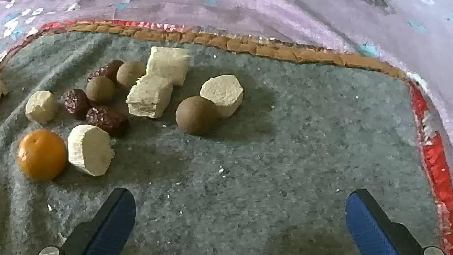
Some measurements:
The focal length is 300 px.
- In Hebrew reading order, which of the small orange fruit at (42, 154) or the brown round fruit at (196, 113) would be read first?
- the brown round fruit
- A hand sweeping in sideways from the left side of the frame would come level with which one first, the brown round fruit at (196, 113) or the small orange fruit at (42, 154)?
- the small orange fruit
- If this photo were turned upside down, which would then appear higher in it: the brown round fruit at (196, 113) or the small orange fruit at (42, 154)?
- the small orange fruit
